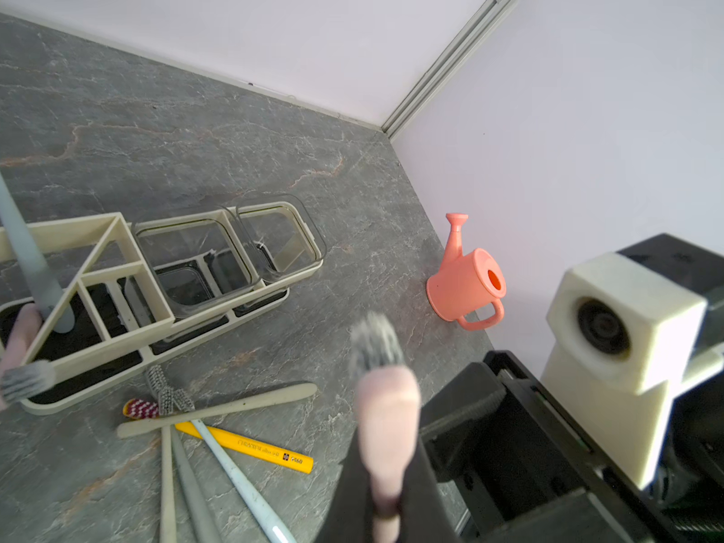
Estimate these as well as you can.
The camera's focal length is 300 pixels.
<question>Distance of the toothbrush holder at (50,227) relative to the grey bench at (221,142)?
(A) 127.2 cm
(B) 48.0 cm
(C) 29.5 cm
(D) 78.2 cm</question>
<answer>C</answer>
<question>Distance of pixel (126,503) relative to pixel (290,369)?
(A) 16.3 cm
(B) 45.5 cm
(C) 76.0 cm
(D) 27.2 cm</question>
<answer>A</answer>
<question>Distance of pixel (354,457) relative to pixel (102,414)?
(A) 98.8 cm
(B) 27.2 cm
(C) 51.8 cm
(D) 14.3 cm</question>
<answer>B</answer>
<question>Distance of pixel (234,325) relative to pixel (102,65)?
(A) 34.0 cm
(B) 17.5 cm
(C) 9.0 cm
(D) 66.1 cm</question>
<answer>A</answer>
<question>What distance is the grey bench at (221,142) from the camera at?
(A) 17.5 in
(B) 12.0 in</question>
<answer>A</answer>
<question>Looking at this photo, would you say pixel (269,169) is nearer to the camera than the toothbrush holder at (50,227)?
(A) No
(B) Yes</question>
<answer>A</answer>
